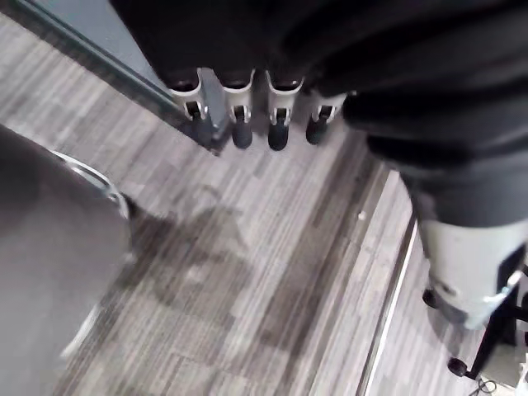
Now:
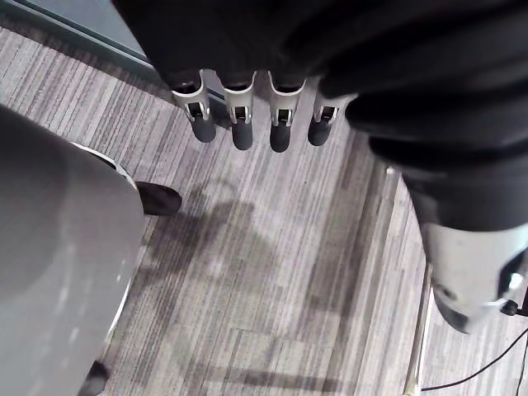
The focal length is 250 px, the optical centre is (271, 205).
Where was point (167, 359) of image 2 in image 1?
[96, 377]
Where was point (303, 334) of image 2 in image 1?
[247, 370]
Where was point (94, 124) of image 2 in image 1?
[71, 122]
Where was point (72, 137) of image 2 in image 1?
[45, 131]
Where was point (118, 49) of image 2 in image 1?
[109, 58]
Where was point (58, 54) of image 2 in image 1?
[51, 48]
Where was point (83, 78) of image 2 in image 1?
[71, 76]
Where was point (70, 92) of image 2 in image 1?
[54, 87]
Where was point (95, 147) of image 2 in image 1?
[67, 144]
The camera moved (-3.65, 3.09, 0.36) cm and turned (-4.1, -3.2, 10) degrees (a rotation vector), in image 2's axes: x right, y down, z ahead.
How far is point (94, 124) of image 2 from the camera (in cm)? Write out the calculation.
In image 1: (71, 122)
Lens distortion: small
Corrected for the turn = (71, 122) rotated by (4.1, 3.2, -10) degrees = (77, 140)
Shift in x = 77 - 94 = -17 px
Pixels from centre = 77 - 271 = -194 px
Depth = (focal length · move right - pixels from centre · move ahead) / shift = (250 · (-3.65) - (-194) · 0.36) / (-17) = (-912.5 - (-69.84)) / (-17) = -842.66 / (-17) = 49.6 cm
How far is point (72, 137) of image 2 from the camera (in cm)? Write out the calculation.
In image 1: (45, 131)
Lens distortion: small
Corrected for the turn = (45, 131) rotated by (4.1, 3.2, -10) degrees = (55, 154)
Shift in x = 55 - 72 = -17 px
Pixels from centre = 55 - 271 = -216 px
Depth = (focal length · move right - pixels from centre · move ahead) / shift = (250 · (-3.65) - (-216) · 0.36) / (-17) = (-912.5 - (-77.76)) / (-17) = -834.74 / (-17) = 49.1 cm
